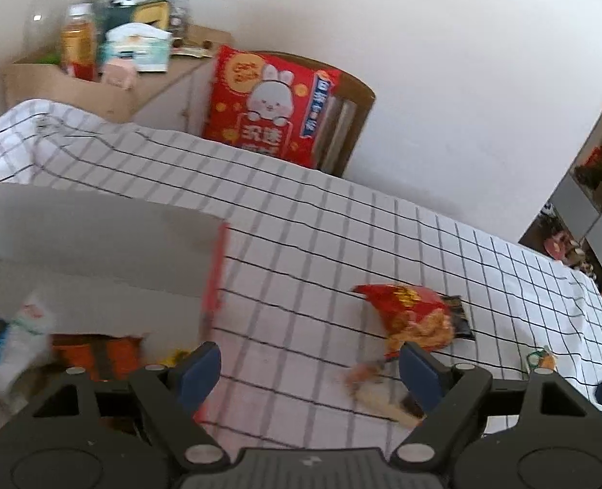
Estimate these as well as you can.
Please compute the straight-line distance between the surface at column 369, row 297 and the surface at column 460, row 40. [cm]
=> Straight line: 93.7 cm.
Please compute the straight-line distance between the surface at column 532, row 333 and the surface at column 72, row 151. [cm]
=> Straight line: 73.7 cm.
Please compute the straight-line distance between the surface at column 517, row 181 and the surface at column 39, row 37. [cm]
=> Straight line: 147.5 cm.
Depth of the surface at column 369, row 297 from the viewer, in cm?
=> 37.0 cm.
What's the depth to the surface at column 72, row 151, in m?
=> Close to 0.466 m.
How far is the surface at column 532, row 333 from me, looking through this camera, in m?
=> Looks like 0.434 m.
